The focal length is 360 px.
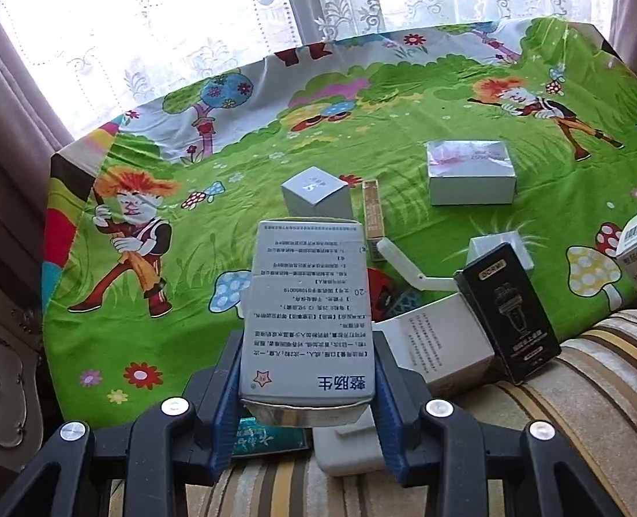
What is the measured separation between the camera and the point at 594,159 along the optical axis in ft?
1.095

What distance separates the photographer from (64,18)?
45.3 centimetres

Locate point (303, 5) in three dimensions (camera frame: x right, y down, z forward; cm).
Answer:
(-2.7, -53.1, 61.0)

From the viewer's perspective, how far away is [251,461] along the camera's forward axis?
0.693 ft

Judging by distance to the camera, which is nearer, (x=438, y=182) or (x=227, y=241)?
(x=438, y=182)

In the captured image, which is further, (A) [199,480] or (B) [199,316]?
(B) [199,316]

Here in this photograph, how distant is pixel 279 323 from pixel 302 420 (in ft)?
0.101

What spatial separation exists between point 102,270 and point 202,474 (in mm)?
372

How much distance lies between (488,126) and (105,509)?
51.1 centimetres

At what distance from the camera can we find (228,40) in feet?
2.061

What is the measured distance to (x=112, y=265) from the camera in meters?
0.368

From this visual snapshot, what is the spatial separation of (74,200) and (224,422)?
0.423 metres

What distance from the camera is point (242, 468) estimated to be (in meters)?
0.204

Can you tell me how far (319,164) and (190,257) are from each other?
0.638 ft

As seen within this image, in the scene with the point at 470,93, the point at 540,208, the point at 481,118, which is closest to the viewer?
the point at 540,208

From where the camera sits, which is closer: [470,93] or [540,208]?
[540,208]

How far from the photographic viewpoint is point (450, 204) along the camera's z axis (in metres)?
0.338

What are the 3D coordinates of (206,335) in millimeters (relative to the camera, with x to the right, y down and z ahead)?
(-98, 68, 298)

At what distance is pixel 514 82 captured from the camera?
1.607ft

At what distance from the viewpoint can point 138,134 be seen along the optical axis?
54.1 cm

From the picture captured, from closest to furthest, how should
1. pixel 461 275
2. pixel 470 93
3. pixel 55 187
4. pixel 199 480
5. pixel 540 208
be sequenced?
pixel 199 480, pixel 461 275, pixel 540 208, pixel 55 187, pixel 470 93

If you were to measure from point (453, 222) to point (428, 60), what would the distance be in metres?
0.429

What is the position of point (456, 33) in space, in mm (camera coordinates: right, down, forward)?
(294, -466, 594)
